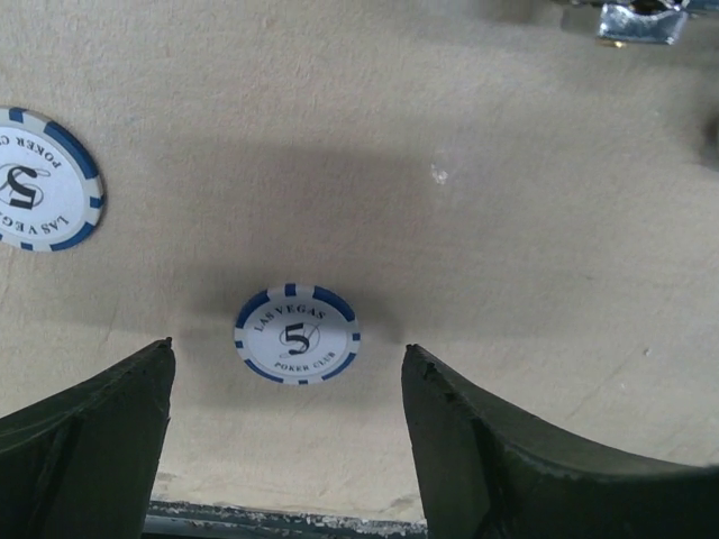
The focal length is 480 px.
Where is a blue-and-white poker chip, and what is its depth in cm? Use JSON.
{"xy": [298, 326], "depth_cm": 15.3}
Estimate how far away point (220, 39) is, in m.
0.11
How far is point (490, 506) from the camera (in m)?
0.08
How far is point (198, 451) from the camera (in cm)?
18.9
